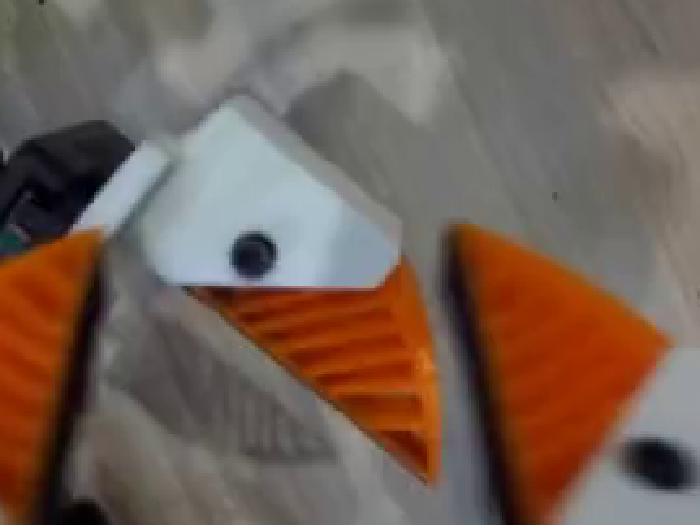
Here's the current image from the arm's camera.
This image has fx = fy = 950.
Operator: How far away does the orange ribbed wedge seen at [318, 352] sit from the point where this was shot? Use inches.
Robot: Close to 8.7 inches.
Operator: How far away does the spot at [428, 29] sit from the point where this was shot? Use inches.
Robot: Close to 14.3 inches.
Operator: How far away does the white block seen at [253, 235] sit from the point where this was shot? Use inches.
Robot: Close to 8.1 inches.
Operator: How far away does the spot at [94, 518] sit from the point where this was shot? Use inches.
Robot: Close to 17.3 inches.
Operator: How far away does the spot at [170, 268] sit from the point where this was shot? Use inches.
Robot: Close to 8.2 inches.
